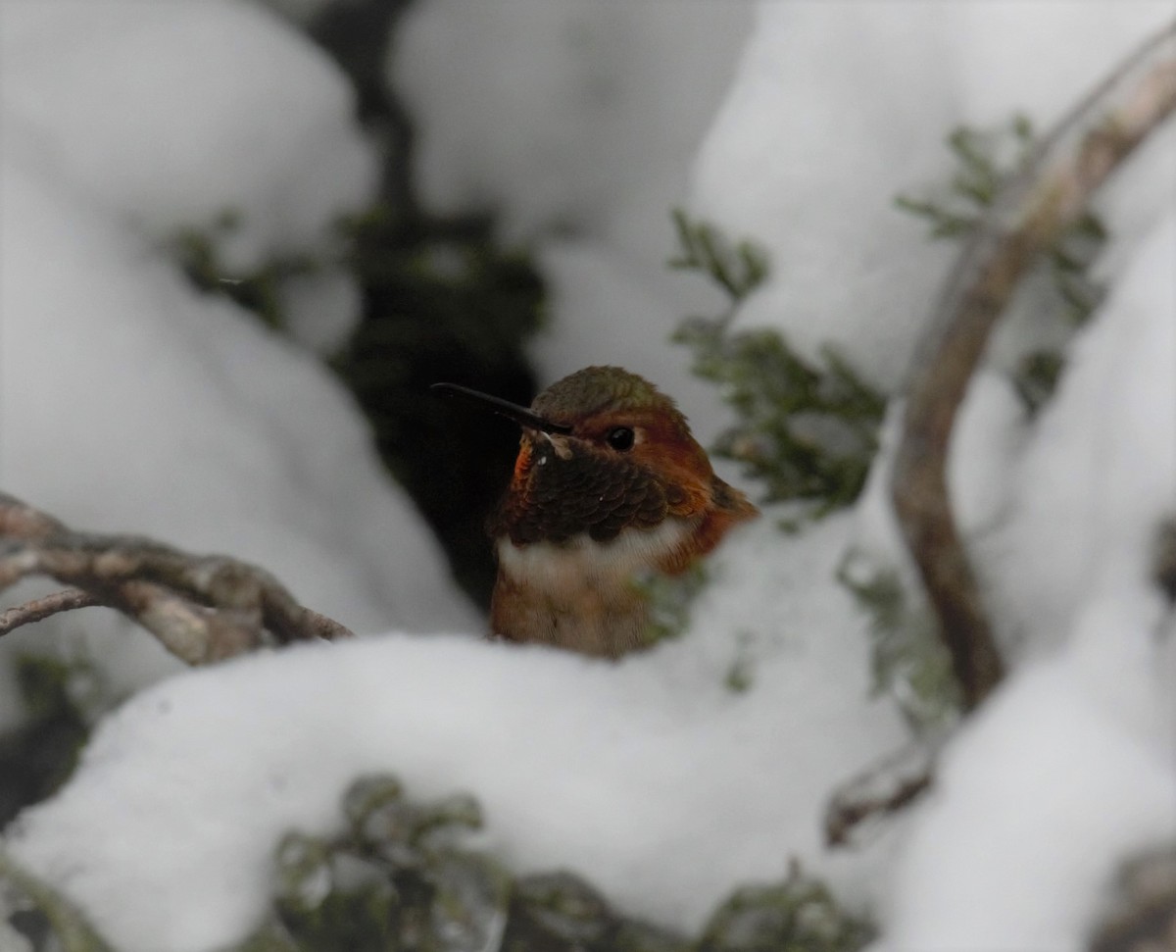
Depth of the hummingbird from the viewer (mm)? 245
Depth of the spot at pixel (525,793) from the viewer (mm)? 155
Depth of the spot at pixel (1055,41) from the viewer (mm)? 154
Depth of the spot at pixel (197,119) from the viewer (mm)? 228
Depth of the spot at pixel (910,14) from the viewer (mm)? 159
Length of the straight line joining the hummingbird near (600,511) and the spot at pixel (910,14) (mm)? 97
